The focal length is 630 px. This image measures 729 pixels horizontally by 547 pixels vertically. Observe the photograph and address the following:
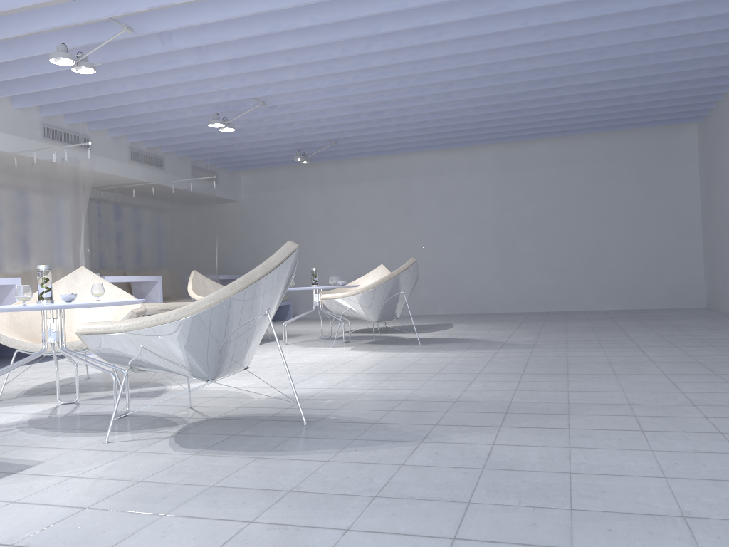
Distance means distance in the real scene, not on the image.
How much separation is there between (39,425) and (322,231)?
7.66 meters

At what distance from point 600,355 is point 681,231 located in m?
5.31

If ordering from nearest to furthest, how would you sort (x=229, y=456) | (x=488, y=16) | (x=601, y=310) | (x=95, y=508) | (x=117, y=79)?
(x=95, y=508) < (x=229, y=456) < (x=488, y=16) < (x=117, y=79) < (x=601, y=310)

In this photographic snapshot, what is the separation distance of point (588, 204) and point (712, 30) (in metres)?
4.14

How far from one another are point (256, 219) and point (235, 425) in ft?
27.2

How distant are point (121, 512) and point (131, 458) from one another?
0.56m

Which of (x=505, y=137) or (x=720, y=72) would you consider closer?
(x=720, y=72)

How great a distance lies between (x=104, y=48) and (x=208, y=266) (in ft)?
11.0

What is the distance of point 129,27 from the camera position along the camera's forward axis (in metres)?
4.46

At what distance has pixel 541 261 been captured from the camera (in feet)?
30.4

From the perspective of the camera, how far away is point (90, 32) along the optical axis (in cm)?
476

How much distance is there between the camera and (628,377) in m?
3.38

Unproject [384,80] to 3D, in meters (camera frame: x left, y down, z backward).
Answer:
(-0.19, -1.90, -6.24)

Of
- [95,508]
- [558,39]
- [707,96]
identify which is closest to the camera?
[95,508]

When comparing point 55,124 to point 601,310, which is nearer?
point 55,124

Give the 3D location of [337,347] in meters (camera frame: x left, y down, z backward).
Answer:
(0.24, 0.65, -5.57)

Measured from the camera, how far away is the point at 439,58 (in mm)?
5722

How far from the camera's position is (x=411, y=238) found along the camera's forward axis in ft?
32.3

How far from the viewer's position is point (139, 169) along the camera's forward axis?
323 inches

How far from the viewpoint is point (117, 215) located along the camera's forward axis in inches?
332

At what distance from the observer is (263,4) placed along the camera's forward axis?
14.2ft

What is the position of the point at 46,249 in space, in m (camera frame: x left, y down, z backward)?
(3.04, -0.23, -6.05)
